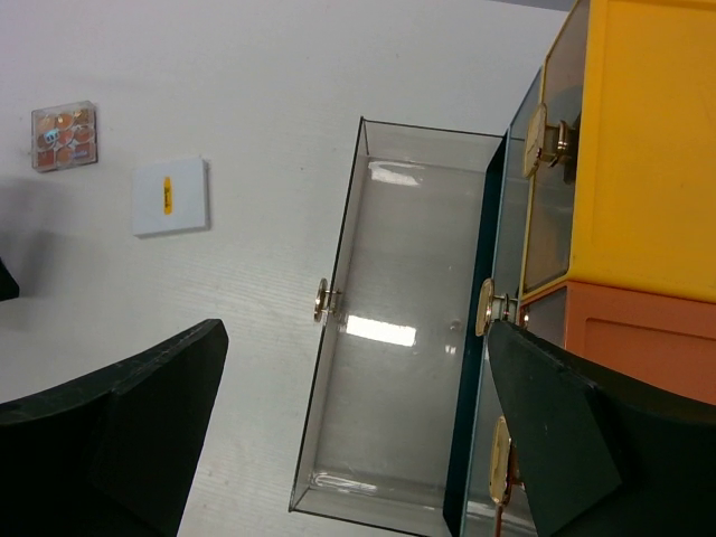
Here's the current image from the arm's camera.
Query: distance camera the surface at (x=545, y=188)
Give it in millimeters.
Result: 240
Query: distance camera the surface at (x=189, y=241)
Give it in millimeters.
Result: 443
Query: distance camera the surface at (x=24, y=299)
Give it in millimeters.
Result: 437
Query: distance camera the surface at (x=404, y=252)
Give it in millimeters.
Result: 432
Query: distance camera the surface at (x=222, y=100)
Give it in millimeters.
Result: 477
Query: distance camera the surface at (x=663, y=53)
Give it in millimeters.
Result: 209
